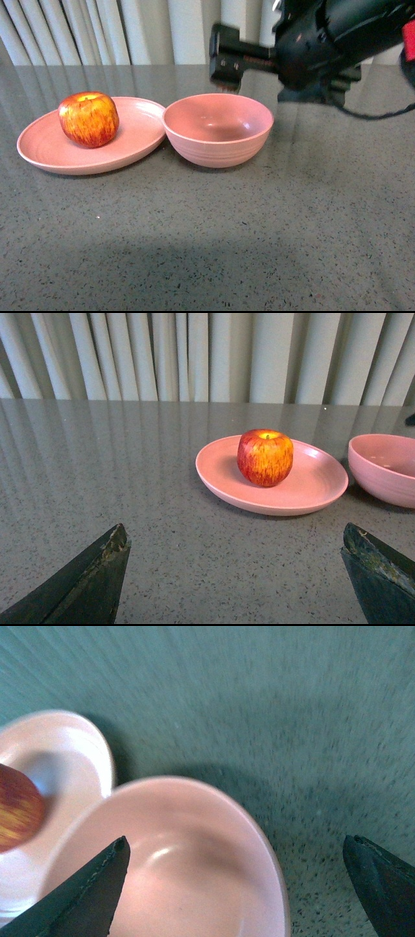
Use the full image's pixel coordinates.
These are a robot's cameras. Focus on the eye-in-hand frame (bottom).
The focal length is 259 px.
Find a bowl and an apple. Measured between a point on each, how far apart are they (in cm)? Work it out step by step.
Bowl: pixel (214, 840), depth ≈ 17.3 cm
Apple: pixel (16, 810), depth ≈ 19.9 cm
Offset across the image ≈ 15.5 cm
Depth offset = 19.9 − 17.3 = 2.6 cm
Straight-line distance = √(offset across the image² + depth offset²) = √(15.5² + 2.6²) = 15.7 cm
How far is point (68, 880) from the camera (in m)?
0.074
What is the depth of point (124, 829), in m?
0.170
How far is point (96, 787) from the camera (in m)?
0.232
